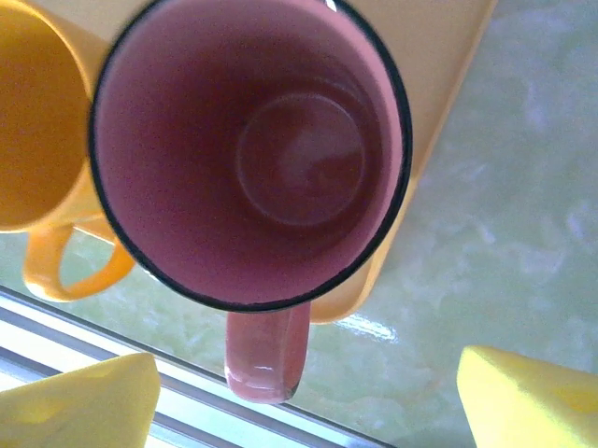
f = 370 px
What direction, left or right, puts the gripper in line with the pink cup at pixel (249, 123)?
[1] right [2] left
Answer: 2
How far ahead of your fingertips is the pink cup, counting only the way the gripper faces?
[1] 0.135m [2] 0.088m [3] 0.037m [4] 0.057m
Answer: 1
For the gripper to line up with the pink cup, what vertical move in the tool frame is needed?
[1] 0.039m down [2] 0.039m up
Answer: 2
